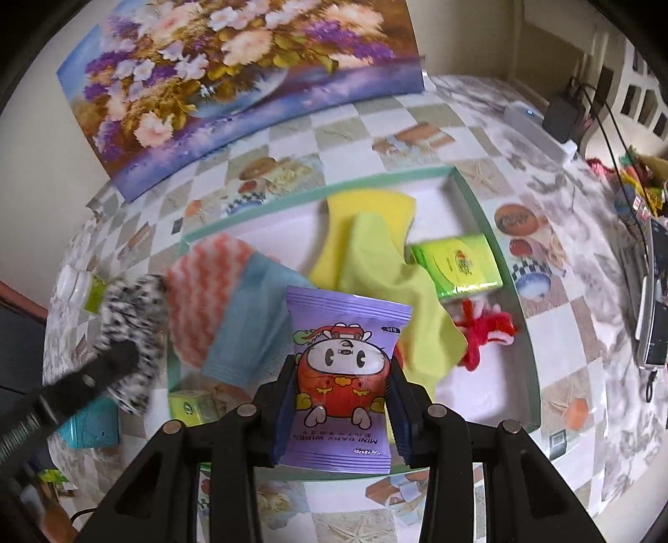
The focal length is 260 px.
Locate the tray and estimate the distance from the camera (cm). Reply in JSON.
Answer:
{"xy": [495, 252], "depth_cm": 17.2}

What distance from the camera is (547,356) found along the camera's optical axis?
6.19 inches

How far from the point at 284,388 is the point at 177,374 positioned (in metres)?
0.173

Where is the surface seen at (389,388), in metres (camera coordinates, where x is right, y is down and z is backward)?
(0.021, 0.038, -0.097)

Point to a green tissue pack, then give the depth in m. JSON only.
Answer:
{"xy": [459, 263], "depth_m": 0.173}

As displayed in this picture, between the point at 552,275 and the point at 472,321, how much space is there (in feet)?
0.364

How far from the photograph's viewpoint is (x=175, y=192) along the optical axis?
32.7 cm

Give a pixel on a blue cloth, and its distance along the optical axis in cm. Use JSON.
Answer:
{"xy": [251, 322], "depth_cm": 15.3}

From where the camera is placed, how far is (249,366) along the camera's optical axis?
0.150 metres

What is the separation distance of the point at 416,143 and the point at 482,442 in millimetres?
300

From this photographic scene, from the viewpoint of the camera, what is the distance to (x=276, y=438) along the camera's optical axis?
68mm

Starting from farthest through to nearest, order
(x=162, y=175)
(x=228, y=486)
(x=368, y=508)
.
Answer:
(x=162, y=175)
(x=368, y=508)
(x=228, y=486)

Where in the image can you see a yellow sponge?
(372, 209)

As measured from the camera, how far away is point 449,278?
0.172 meters

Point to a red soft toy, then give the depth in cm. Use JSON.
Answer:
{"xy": [484, 330], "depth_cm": 15.6}

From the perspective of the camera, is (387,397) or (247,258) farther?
(247,258)

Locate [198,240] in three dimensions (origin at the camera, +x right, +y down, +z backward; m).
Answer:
(-0.152, -0.059, -0.246)

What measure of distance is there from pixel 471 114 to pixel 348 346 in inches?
14.54

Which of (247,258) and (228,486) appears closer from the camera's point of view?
(228,486)

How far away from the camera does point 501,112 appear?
0.256 meters

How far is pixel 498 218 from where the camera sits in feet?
0.676

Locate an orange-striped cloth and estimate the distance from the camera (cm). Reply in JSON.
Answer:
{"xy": [205, 301], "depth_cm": 17.1}

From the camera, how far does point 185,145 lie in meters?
0.320
